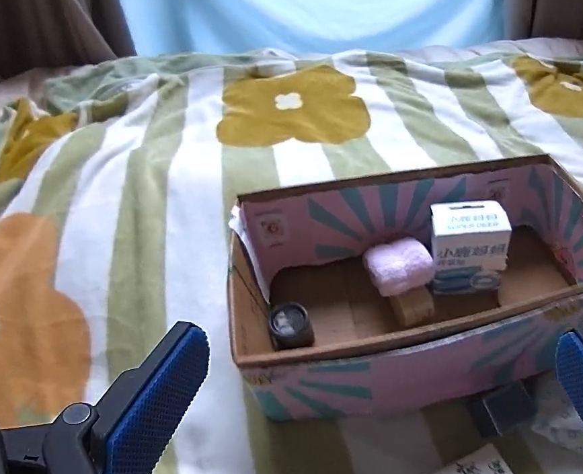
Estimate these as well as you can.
Looking at the spot at pixel 401,142 and the spot at pixel 79,333, the one further back is the spot at pixel 401,142.
Along the camera's viewing axis, the spot at pixel 165,28 is 99.0 cm out.
Between the spot at pixel 165,28 and the spot at pixel 239,311, the distance is 98.1 cm.
The spot at pixel 239,311 sits 28.7 cm from the camera.
In camera coordinates, the spot at pixel 60,173 has a depth of 48.3 cm.
The distance between the camera and the spot at pixel 64,144 comes out to 53.2 cm.
Measured from the camera, the spot at pixel 474,8 is 97.2 cm away.
The real-world distance between the spot at pixel 401,142 and the spot at pixel 64,144 is approximately 49.7 cm.
